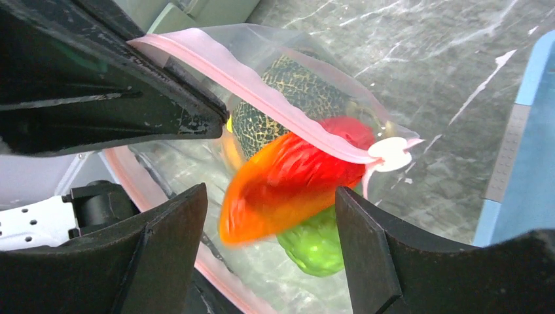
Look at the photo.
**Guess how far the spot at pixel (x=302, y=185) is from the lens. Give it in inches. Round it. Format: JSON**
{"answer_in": 6}

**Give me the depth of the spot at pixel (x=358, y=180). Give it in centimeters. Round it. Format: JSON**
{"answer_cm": 16}

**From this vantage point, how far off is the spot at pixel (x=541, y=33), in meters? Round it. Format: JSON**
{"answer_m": 0.29}

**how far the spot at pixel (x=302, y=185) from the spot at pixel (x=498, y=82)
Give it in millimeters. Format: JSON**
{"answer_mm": 282}

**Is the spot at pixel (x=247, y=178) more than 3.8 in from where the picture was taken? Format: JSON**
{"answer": true}

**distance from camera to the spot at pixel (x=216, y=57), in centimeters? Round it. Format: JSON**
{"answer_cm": 10}

